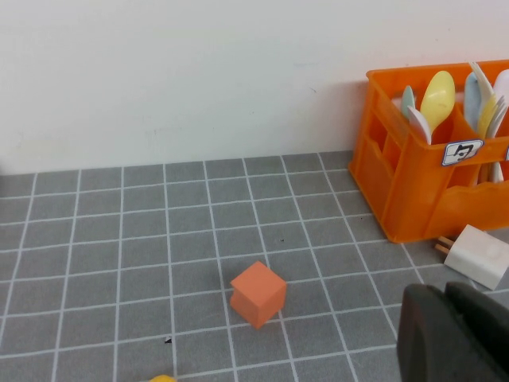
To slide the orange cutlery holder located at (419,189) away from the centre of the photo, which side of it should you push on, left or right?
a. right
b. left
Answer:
b
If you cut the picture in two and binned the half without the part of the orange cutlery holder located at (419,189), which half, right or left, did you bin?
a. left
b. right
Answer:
a
